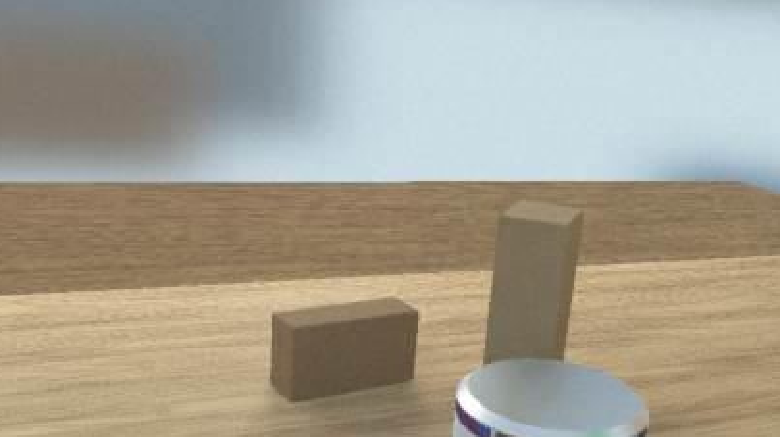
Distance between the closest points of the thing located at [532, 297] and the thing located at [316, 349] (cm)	4
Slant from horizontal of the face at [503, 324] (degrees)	90
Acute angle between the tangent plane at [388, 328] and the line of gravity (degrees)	0
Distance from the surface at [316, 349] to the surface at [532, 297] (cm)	11
